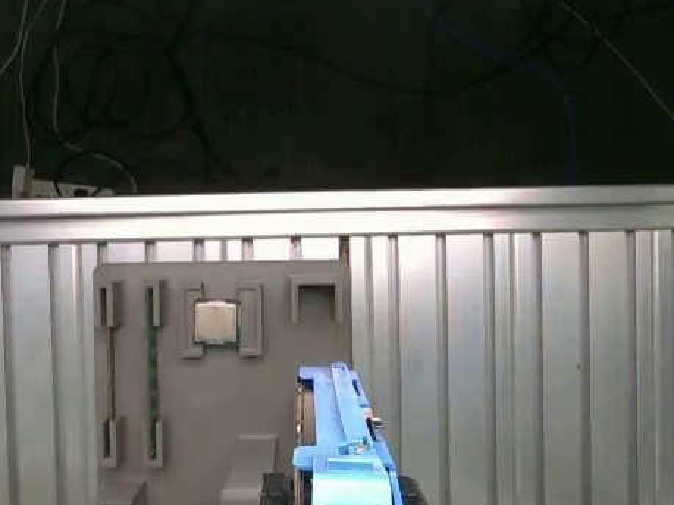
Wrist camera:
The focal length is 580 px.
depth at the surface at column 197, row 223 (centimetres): 47.3
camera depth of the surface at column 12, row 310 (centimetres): 46.2
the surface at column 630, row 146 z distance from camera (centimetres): 137.4
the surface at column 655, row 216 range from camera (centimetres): 49.8
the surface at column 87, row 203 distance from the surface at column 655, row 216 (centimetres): 47.2
